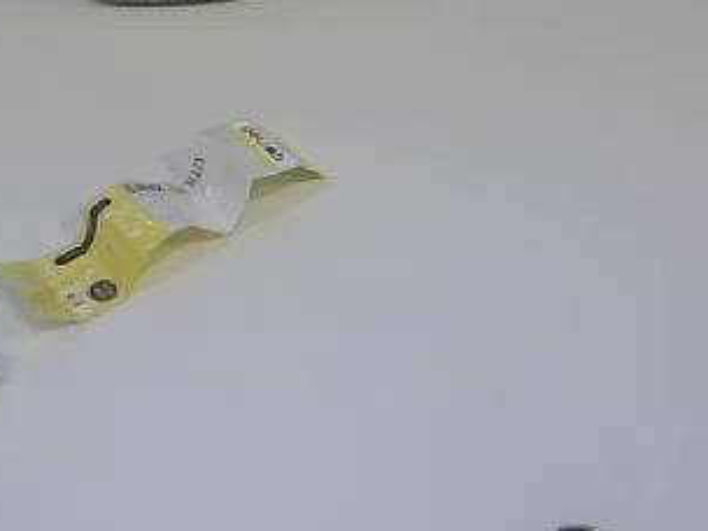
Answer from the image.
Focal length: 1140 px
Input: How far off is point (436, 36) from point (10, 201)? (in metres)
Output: 0.208 metres
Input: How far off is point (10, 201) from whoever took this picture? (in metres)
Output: 0.457 metres
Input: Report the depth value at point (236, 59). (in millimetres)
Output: 521 millimetres
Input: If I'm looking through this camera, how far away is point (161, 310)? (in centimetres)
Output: 42.2 centimetres
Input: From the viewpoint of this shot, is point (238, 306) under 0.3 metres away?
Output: nope
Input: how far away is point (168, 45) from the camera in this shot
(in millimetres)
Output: 526 millimetres
